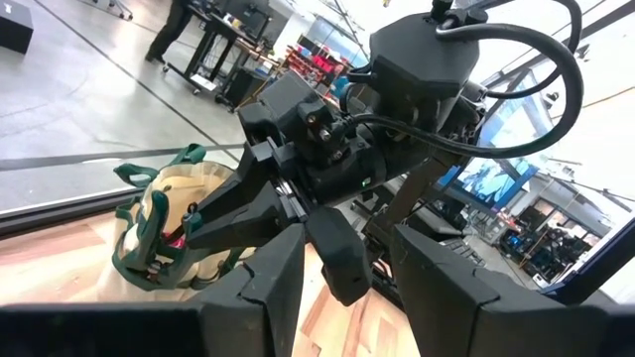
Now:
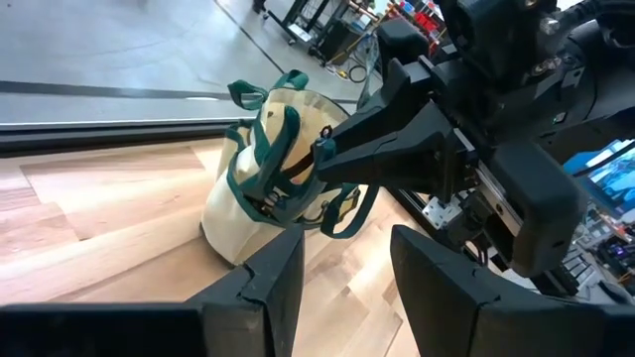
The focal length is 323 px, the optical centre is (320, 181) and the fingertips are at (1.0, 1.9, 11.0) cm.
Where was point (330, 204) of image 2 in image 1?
[225, 264]
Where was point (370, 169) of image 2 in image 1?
[233, 235]
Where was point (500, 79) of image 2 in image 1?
[313, 162]
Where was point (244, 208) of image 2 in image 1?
[131, 281]
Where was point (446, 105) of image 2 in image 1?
[286, 178]
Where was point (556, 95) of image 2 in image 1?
[359, 167]
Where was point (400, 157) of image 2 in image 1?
[254, 224]
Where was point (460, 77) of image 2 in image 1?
[292, 158]
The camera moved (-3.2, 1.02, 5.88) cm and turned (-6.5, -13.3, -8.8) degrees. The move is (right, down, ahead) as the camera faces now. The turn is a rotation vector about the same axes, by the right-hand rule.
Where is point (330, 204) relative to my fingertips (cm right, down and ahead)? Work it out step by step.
Match in image 1: (225, 264)
Lens distortion: small
Without the rotation = (225, 264) rotated by (6.5, 13.3, 8.8) degrees = (295, 214)
Disparity in x = 295 - 330 = -35 px
Pixels from centre = 295 - 320 = -25 px
Depth = (focal length × move right - pixels from centre × move ahead) / disparity = (323 × (-3.2) - (-25) × 5.88) / (-35) = (-1033.6 - (-147)) / (-35) = -886.6 / (-35) = 25.3 cm
Right of the camera = (x - centre x) × depth / focal length = (330 - 320) × 25.3 / 323 = 0.8 cm
Down from the camera = (y - centre y) × depth / focal length = (204 - 181) × 25.3 / 323 = 1.8 cm
Offset = (right, down, depth) - fingertips = (0.8, 1.8, 25.3) - (1.0, 1.9, 11.0) = (-0.2, -0.1, 14.3) cm
Would the fingertips close on that exact spot? no
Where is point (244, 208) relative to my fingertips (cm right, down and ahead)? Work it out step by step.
Match in image 1: (131, 281)
Lens distortion: too large to triangulate
Estimated depth ≈ 26.1 cm
Right of the camera = (x - centre x) × depth / focal length = (244 - 320) × 26.1 / 323 = -6.1 cm
Down from the camera = (y - centre y) × depth / focal length = (208 - 181) × 26.1 / 323 = 2.2 cm
Offset = (right, down, depth) - fingertips = (-6.1, 2.2, 26.1) - (1.0, 1.9, 11.0) = (-7.1, 0.3, 15.1) cm
Would the fingertips close on that exact spot? no
